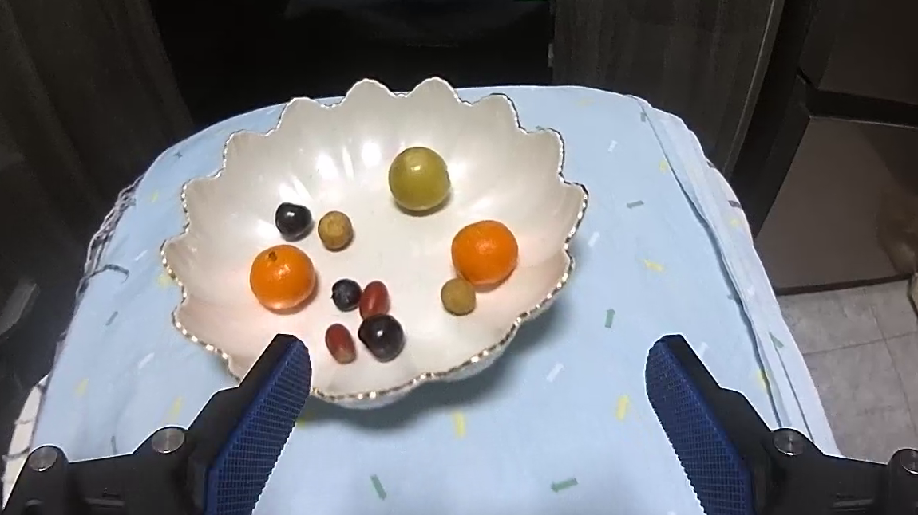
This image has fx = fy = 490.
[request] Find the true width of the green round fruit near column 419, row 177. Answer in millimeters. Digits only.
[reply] 45
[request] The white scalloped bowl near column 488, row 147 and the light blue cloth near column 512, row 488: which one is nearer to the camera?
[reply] light blue cloth
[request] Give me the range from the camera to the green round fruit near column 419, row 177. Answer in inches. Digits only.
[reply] 14.0
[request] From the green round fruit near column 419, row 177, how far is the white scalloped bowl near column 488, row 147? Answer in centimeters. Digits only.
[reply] 6.3
